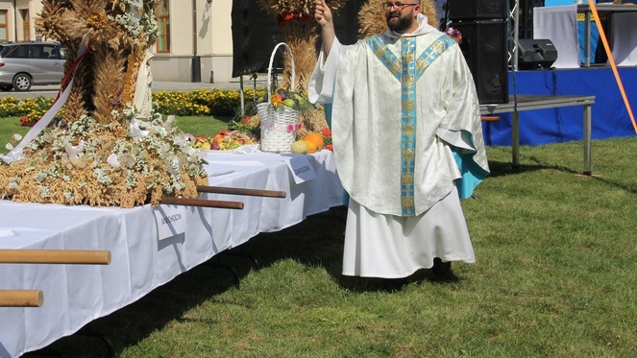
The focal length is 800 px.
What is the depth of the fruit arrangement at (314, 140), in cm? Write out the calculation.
Edges: (291, 146), (331, 137)
Physical span ~ 28.4 cm
Apparent span = sqrt((331 - 291)**2 + (146 - 137)**2) = 41 px
Distance from the camera = focal length * physical span / apparent span = 800 * 28.4 / 41 = 554.1 cm
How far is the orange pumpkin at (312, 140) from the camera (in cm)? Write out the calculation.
Edges: (303, 139), (323, 139)
Physical span ~ 14.5 cm
Apparent span = 323 - 303 = 20 px
Distance from the camera = focal length * physical span / apparent span = 800 * 14.5 / 20 = 580.0 cm
